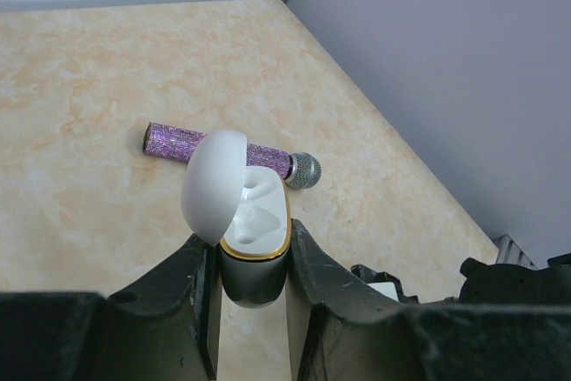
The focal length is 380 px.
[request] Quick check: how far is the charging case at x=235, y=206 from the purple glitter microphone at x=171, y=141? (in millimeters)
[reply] 333 mm.
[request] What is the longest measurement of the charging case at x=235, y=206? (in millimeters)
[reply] 52 mm.
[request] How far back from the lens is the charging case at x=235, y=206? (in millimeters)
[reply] 105 mm.
